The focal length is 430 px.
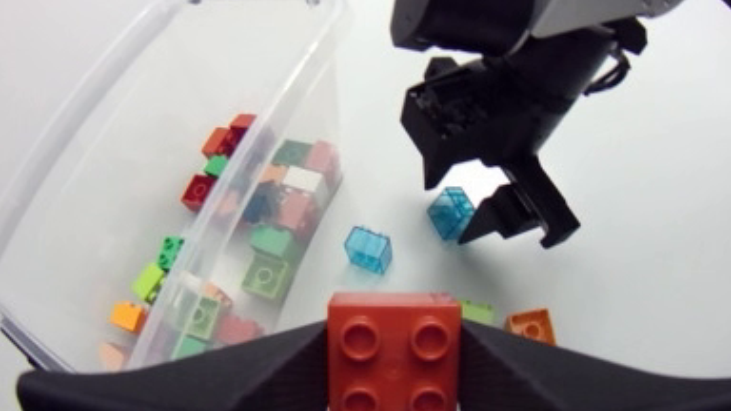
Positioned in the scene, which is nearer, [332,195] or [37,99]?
[332,195]

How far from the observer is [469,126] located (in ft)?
0.742

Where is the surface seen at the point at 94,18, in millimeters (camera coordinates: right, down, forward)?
(-394, -270, 491)

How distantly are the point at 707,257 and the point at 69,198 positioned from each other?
0.547 meters

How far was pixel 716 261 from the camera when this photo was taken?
1.004 feet

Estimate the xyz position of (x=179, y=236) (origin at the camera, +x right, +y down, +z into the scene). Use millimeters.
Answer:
(-178, 29, 386)

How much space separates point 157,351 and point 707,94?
61.2cm

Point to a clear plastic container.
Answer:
(88,151)

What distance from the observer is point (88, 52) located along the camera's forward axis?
1.652 feet

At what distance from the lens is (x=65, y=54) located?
1.526 feet

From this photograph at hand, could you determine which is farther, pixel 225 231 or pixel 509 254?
pixel 509 254

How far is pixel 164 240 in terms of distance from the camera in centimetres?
36.5

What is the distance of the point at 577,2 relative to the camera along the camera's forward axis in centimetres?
17.4

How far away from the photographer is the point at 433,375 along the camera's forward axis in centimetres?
9.3

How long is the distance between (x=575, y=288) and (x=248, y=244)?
0.256m

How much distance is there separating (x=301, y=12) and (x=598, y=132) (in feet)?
1.030

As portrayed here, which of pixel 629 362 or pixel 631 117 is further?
pixel 631 117

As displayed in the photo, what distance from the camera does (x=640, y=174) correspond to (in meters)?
0.365
